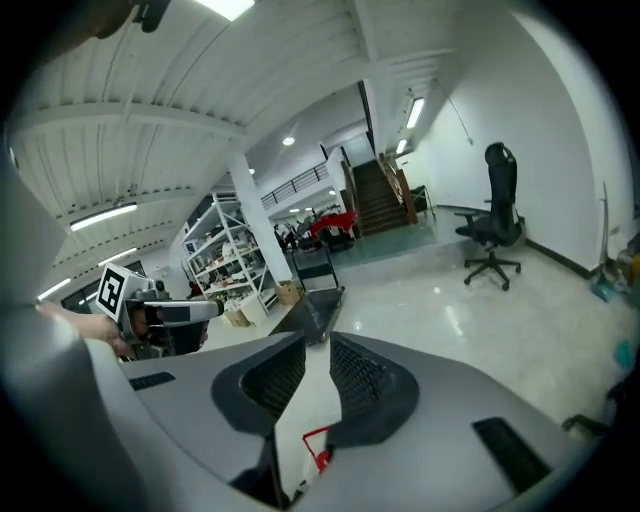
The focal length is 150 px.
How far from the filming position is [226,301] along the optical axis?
9.438 ft

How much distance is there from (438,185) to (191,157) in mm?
5703

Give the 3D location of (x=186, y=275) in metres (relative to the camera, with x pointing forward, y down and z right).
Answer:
(4.833, 0.660, -5.142)

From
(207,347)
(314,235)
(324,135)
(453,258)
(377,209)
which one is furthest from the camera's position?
(324,135)

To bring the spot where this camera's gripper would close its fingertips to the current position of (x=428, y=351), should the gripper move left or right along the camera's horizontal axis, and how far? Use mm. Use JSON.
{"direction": "right", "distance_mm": 741}

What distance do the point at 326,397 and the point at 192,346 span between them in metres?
1.014

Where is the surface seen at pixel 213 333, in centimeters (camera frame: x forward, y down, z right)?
(220.7, 132.4, -183.8)

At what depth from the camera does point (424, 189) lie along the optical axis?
2921 millimetres

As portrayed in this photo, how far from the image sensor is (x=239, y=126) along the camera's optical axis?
1657 mm

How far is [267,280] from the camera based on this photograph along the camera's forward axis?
124.61 inches

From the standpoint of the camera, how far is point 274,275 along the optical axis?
2.447 meters

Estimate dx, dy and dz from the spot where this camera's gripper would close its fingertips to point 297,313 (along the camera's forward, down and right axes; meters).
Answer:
(1.532, 0.564, -0.218)

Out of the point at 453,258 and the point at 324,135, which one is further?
the point at 324,135

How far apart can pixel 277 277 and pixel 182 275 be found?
5078 millimetres

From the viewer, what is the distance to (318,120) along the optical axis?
512.7cm

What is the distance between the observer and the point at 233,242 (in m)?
1.969

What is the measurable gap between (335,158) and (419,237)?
3.879 meters

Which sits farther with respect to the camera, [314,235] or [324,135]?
[324,135]

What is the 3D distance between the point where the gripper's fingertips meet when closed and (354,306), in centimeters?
167.7

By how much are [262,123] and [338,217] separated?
1.990 m

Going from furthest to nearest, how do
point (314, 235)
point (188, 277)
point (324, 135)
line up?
point (324, 135), point (188, 277), point (314, 235)

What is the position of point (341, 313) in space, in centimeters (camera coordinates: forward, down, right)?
(162.8, 61.5, 26.8)

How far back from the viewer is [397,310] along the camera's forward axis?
129.2 centimetres

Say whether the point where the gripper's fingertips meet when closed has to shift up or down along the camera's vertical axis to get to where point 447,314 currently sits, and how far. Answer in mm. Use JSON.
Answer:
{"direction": "down", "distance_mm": 397}

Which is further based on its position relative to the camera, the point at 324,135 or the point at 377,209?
the point at 324,135

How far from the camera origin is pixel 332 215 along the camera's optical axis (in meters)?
3.181

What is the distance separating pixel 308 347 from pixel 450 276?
1672 millimetres
